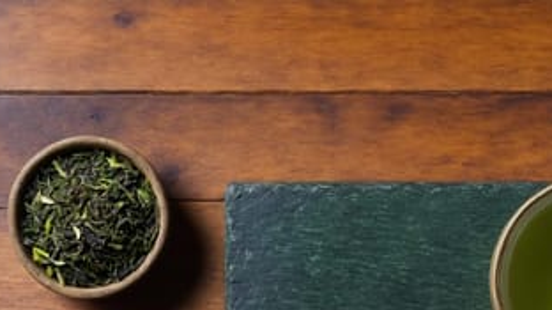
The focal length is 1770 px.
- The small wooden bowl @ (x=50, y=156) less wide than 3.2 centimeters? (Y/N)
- N
